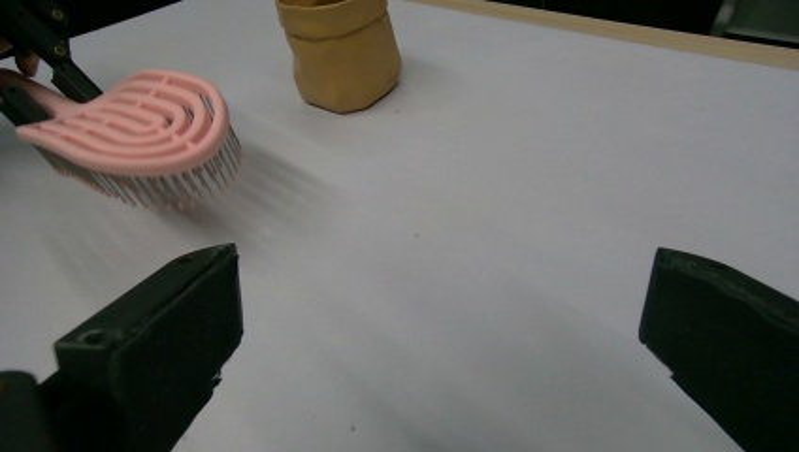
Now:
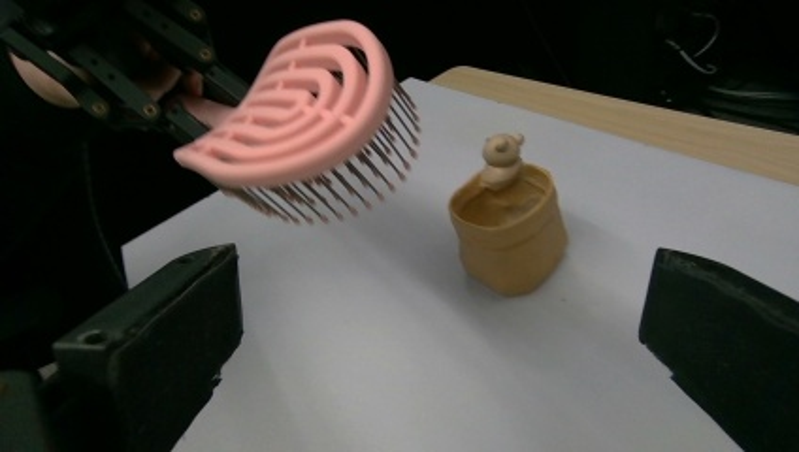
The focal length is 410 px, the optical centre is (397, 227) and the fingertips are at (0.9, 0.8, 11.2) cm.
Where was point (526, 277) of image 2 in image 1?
[360, 85]
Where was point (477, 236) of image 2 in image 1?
[305, 24]
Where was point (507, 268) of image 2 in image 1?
[340, 69]
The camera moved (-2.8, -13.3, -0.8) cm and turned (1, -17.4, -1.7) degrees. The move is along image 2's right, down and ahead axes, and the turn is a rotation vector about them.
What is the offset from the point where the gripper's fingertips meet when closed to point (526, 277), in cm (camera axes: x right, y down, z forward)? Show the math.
Match in image 1: (360, 85)
Lens distortion: small
With the camera's turn undone = (360, 85) rotated by (-1, 17.4, 1.7) degrees = (490, 91)
Parallax in y = 91 - 277 = -186 px
Pixels from centre = 91 - 227 = -136 px
Depth = (focal length * move down - pixels from centre * move ahead) / parallax = (410 * (-13.3) - (-136) * (-0.8)) / (-186) = (-5453 - 108.8) / (-186) = -5561.8 / (-186) = 29.9 cm
Right of the camera = (x - centre x) * depth / focal length = (526 - 397) * 29.9 / 410 = 9.4 cm
Down from the camera = (y - centre y) * depth / focal length = (277 - 227) * 29.9 / 410 = 3.6 cm
From the fingertips = (right, down, depth) - fingertips = (9.4, 3.6, 29.9) - (0.9, 0.8, 11.2) = (8.5, 2.8, 18.7) cm
Would closing now pinch that exact spot? no
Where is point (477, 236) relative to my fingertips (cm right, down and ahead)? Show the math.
Match in image 1: (305, 24)
Lens distortion: small
With the camera's turn undone = (305, 24) rotated by (-1, 17.4, 1.7) degrees = (437, 36)
Parallax in y = 36 - 236 = -200 px
Pixels from centre = 36 - 227 = -191 px
Depth = (focal length * move down - pixels from centre * move ahead) / parallax = (410 * (-13.3) - (-191) * (-0.8)) / (-200) = (-5453 - 152.8) / (-200) = -5605.8 / (-200) = 28.0 cm
Right of the camera = (x - centre x) * depth / focal length = (477 - 397) * 28.0 / 410 = 5.5 cm
Down from the camera = (y - centre y) * depth / focal length = (236 - 227) * 28.0 / 410 = 0.6 cm
From the fingertips = (right, down, depth) - fingertips = (5.5, 0.6, 28.0) - (0.9, 0.8, 11.2) = (4.6, -0.2, 16.8) cm
Would closing now pinch that exact spot? no
